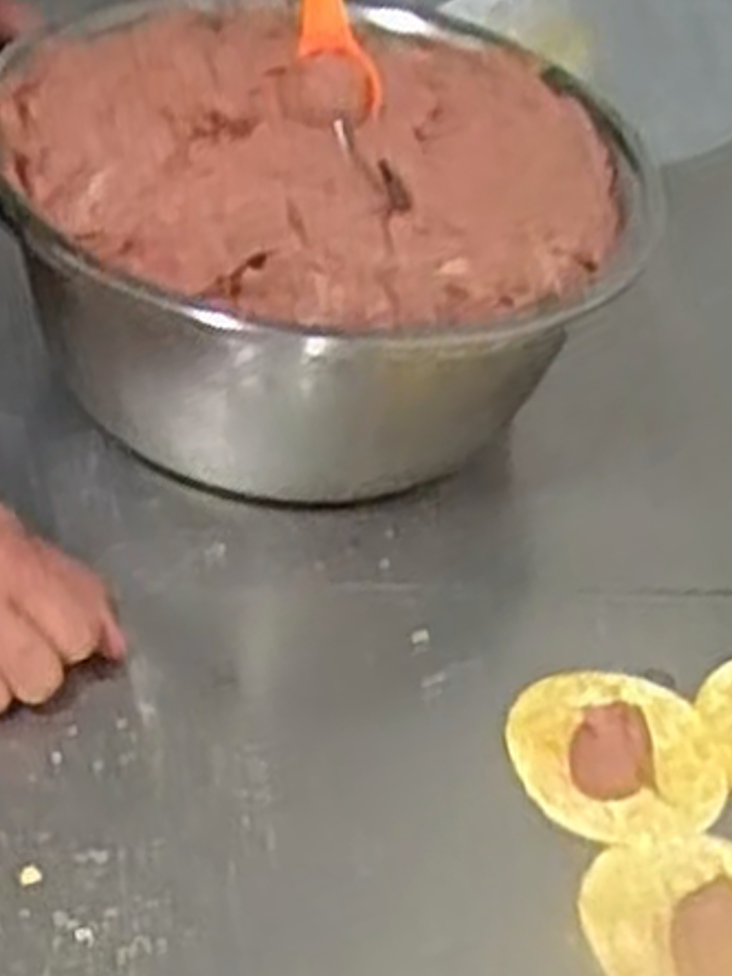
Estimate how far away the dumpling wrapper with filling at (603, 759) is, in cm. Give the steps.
Opposite edges: (508, 759), (722, 759)
True size ≈ 8.2 cm
Apparent size = 722 - 508 = 214 px
Focal length ≈ 1720 px
Distance = focal length * true size / apparent size = 1720 * 8.2 / 214 = 65.9 cm
